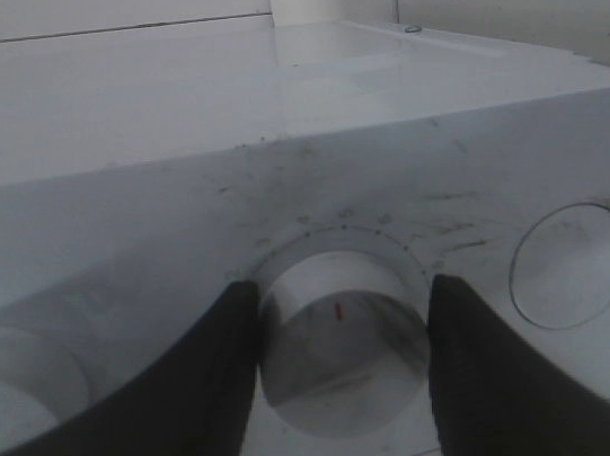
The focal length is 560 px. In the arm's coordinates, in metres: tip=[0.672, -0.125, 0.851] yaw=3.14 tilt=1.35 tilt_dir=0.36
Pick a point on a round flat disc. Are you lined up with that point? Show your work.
Round flat disc: at (572, 268)
Going straight down, the gripper lands at: (341, 318)
Error right in the image ≈ -0.008 m (as if seen from straight overhead; perspective puts the point's pixel right of the landing spot)
Error up in the image ≈ -0.010 m (as if seen from straight overhead; perspective puts the point's pixel above the landing spot)
Image right, in the arm's axes = (cos(yaw), sin(yaw)) = (cos(3.14), sin(3.14)) = (-1.000, 0.002)
Image up, in the arm's axes = (-sin(yaw), cos(yaw)) = (-0.002, -1.000)
Move = error right × image right + error up × image up = -0.008 × (-1.000, 0.002) + (-0.010) × (-0.002, -1.000) = (0.008, 0.010) m
New position = tip + move = (0.672, -0.125) + (0.008, 0.010) = (0.680, -0.115) m
Length of the move = √(0.008² + 0.010²) = 0.013 m
Lined up (within 0.02 m)? 0.013 < 0.02, so yes
